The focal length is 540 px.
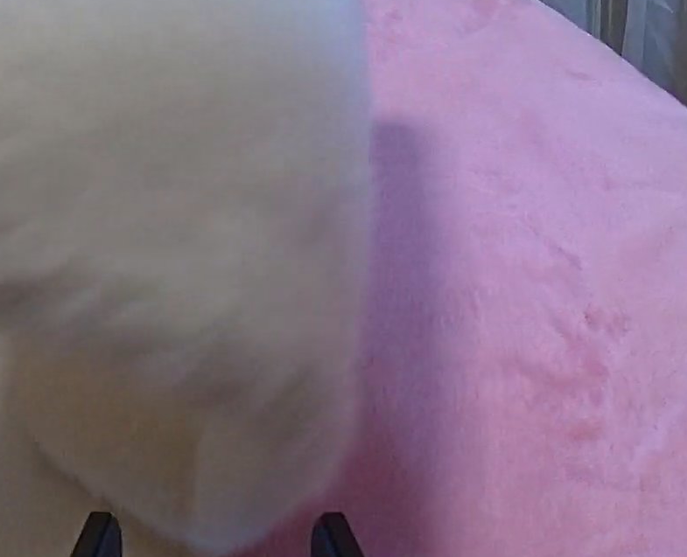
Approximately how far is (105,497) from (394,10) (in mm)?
269

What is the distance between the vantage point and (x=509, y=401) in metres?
0.136

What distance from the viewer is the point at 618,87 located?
0.725 ft

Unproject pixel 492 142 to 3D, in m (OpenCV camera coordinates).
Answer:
(0.059, -0.054, 0.198)

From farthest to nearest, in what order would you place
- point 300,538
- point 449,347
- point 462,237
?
point 462,237
point 449,347
point 300,538

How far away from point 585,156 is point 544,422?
11.2cm

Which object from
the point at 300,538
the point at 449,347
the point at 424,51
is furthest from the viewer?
the point at 424,51

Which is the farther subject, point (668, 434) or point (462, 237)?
point (462, 237)

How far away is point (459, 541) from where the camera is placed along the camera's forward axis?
0.112 m

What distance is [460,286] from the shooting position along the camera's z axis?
0.524 ft

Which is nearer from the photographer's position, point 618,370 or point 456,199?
point 618,370

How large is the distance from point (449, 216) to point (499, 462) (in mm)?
83

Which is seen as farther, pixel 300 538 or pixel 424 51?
pixel 424 51

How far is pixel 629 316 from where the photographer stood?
14.8cm

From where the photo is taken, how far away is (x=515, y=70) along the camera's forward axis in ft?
0.747

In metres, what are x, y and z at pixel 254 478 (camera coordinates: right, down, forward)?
(-0.020, 0.046, 0.117)

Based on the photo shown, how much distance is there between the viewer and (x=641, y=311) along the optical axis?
148 millimetres

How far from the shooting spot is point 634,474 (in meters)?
0.115

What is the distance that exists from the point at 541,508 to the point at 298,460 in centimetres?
6.0

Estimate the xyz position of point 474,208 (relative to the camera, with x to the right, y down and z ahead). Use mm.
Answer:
(45, -25, 178)

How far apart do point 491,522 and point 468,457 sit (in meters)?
0.018

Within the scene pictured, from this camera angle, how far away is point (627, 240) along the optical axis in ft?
0.544

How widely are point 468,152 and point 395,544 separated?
0.139 meters
